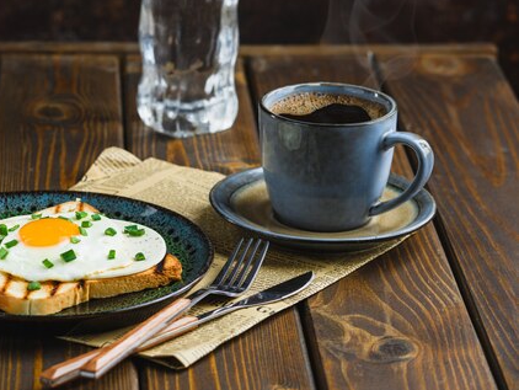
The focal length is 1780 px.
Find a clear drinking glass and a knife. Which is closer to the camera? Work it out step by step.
Clear drinking glass: at (188, 12), depth ≈ 136.0 cm
Knife: at (183, 327), depth ≈ 99.3 cm
Depths: 99.3 < 136.0
Answer: knife
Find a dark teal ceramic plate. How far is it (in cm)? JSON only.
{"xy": [17, 203], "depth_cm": 112.7}
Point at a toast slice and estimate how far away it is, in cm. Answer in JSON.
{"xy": [49, 290], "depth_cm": 99.4}
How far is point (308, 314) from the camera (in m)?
1.036
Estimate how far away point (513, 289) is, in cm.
107.5
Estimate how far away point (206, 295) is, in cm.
103.3
